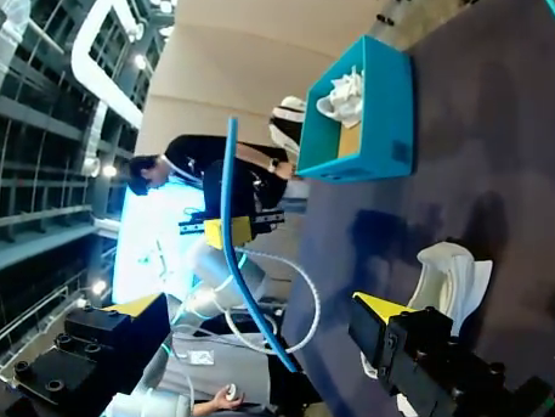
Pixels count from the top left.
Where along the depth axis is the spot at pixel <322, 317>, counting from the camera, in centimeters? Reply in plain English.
Seen from the camera, the spot at pixel <322, 317> lies at a depth of 74.5 centimeters.
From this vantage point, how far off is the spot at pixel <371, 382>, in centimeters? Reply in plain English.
In camera coordinates, the spot at pixel <371, 382> has a depth of 44.6 centimeters.
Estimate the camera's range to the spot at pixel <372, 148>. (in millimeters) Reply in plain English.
The distance from the camera to the spot at pixel <372, 148> is 453 millimeters.
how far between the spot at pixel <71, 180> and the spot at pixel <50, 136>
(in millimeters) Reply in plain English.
The direct distance between the spot at pixel <71, 180> and the spot at pixel <50, 136> works out to 1335 millimeters.
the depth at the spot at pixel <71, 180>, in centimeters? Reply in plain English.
Relative to the camera, the spot at pixel <71, 180> sits at a depth of 449.0 centimeters.
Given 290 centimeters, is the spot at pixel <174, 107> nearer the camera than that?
Yes.
